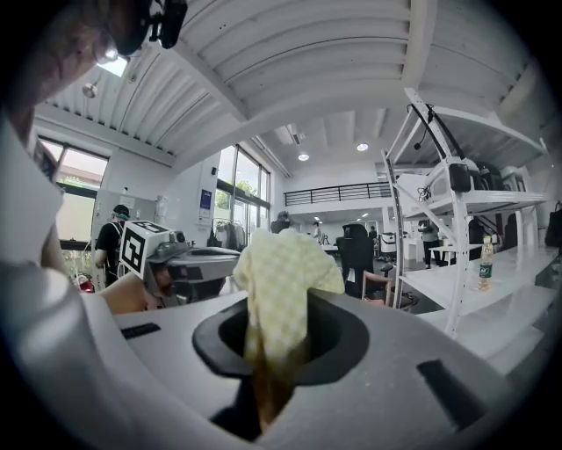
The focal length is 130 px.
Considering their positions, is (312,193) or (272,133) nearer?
(272,133)

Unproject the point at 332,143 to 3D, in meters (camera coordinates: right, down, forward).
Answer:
(2.688, -4.200, 6.260)

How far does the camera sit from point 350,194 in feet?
20.243

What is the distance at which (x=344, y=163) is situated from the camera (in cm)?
628.7

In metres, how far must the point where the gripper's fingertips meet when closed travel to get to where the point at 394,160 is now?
1.219

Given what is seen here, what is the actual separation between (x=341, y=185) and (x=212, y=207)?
19.642ft

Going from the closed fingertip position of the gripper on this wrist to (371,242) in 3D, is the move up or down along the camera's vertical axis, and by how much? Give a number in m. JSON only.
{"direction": "down", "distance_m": 0.156}

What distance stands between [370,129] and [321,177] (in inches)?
138.76

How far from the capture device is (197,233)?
2.730 metres

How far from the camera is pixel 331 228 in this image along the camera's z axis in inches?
270.95

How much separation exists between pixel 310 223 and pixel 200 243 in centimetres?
573.6

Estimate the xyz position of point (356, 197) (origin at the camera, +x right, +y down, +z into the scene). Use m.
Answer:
(3.729, -1.227, 6.046)

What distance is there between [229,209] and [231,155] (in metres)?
1.972

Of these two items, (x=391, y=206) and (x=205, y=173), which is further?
(x=391, y=206)

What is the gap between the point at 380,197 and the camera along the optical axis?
550.4cm

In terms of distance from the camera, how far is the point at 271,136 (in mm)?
5270

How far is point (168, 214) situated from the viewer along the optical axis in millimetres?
1831

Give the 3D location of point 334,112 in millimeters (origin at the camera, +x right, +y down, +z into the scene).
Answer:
(563, -1194, 1140)

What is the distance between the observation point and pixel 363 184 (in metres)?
5.867

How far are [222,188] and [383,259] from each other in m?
6.328

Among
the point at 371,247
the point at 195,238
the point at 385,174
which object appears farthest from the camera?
the point at 385,174

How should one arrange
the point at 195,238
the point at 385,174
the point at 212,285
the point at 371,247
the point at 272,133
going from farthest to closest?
1. the point at 385,174
2. the point at 272,133
3. the point at 195,238
4. the point at 371,247
5. the point at 212,285

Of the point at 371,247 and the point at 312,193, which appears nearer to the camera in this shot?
the point at 371,247

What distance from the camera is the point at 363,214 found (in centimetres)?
642.7

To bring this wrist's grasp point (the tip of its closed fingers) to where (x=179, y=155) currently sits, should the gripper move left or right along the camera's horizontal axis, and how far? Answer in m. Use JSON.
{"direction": "left", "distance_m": 1.984}

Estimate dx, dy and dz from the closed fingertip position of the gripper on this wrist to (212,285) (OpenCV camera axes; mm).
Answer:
(-98, 43, 70)

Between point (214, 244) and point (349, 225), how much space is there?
2.891m
